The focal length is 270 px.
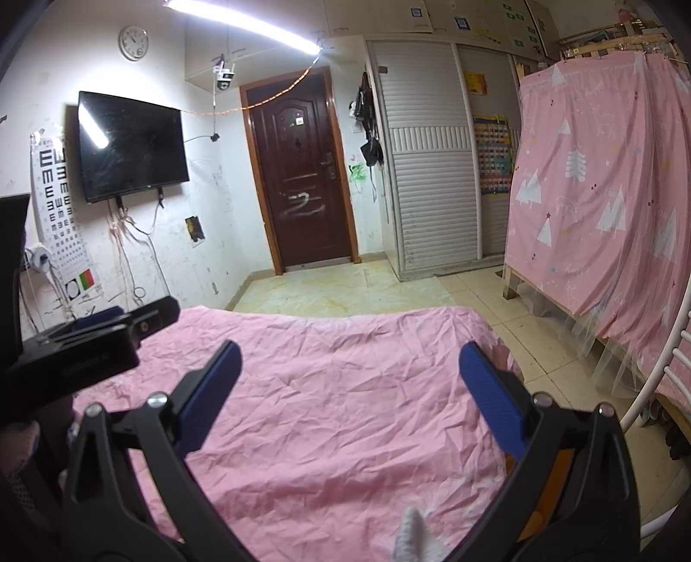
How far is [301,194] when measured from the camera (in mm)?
2548

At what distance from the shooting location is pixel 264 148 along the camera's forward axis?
2.353 metres

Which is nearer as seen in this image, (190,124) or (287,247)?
(190,124)

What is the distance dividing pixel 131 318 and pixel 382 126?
2004 millimetres

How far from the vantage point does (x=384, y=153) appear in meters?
1.819

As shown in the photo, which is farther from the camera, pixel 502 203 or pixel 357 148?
pixel 357 148

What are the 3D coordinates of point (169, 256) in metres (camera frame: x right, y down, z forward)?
(-1.129, -0.101, 1.388)

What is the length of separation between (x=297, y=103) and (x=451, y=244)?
6.503 feet

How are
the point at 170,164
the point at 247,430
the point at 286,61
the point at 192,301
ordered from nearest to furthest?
the point at 247,430 → the point at 170,164 → the point at 192,301 → the point at 286,61

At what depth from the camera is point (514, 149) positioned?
72.51 inches

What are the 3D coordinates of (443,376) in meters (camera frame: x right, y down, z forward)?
(0.095, 0.107, 0.246)

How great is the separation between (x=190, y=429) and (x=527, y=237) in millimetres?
1690

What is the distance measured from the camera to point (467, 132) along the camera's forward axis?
1.757 meters

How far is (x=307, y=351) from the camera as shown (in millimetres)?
339

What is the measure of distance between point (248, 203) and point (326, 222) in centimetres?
83.6

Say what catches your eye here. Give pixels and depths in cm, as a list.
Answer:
- wrinkled pink cloth [346, 389]: 26.5 cm

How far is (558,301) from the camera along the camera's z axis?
1.080 m

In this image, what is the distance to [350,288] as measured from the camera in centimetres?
226.0
